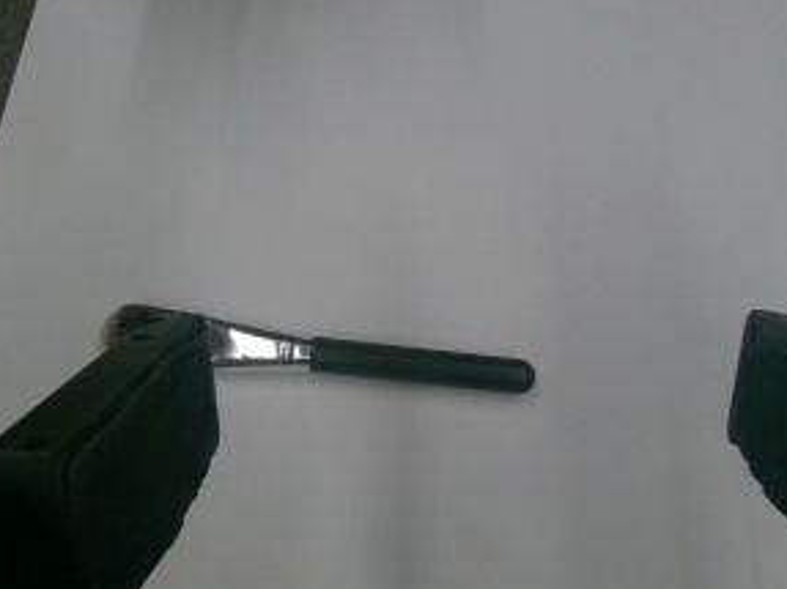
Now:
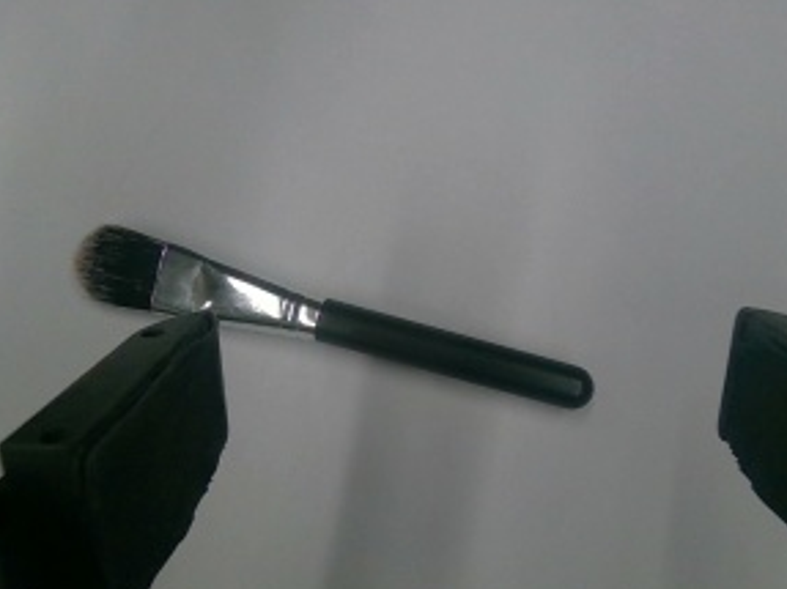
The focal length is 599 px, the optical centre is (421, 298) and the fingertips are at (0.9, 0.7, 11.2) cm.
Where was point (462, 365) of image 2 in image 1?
[429, 371]
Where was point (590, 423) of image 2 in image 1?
[538, 406]
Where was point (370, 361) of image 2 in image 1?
[356, 383]
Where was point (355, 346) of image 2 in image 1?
[343, 371]
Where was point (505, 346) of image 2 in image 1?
[462, 352]
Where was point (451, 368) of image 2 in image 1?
[421, 375]
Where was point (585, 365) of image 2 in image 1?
[527, 357]
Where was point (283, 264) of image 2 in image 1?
[275, 316]
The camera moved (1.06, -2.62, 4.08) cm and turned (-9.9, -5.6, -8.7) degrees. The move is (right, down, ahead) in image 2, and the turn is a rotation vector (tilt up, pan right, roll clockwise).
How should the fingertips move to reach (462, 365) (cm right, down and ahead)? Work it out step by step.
Same point in image 1: (429, 371)
Lens distortion: small
Without the rotation = (429, 371) rotated by (9.9, 5.6, 8.7) degrees = (484, 272)
Parallax in y = 272 - 365 = -93 px
Pixels from centre = 272 - 298 = -26 px
Depth = (focal length * move down - pixels from centre * move ahead) / parallax = (599 * (-2.62) - (-26) * 4.08) / (-93) = (-1569.38 - (-106.08)) / (-93) = -1463.3 / (-93) = 15.7 cm
Right of the camera = (x - centre x) * depth / focal length = (462 - 421) * 15.7 / 599 = 1.1 cm
Down from the camera = (y - centre y) * depth / focal length = (365 - 298) * 15.7 / 599 = 1.8 cm
From the fingertips = (right, down, depth) - fingertips = (1.1, 1.8, 15.7) - (0.9, 0.7, 11.2) = (0.2, 1.1, 4.5) cm
If I closed now, would that point be between the fingertips? no
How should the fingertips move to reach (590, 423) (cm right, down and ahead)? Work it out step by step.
Same point in image 1: (538, 406)
Lens distortion: small
Without the rotation = (538, 406) rotated by (9.9, 5.6, 8.7) degrees = (587, 324)
Parallax in y = 324 - 423 = -99 px
Pixels from centre = 324 - 298 = 26 px
Depth = (focal length * move down - pixels from centre * move ahead) / parallax = (599 * (-2.62) - 26 * 4.08) / (-99) = (-1569.38 - 106.08) / (-99) = -1675.46 / (-99) = 16.9 cm
Right of the camera = (x - centre x) * depth / focal length = (590 - 421) * 16.9 / 599 = 4.8 cm
Down from the camera = (y - centre y) * depth / focal length = (423 - 298) * 16.9 / 599 = 3.5 cm
From the fingertips = (right, down, depth) - fingertips = (4.8, 3.5, 16.9) - (0.9, 0.7, 11.2) = (3.9, 2.8, 5.7) cm
If I closed now, would that point be between the fingertips? no
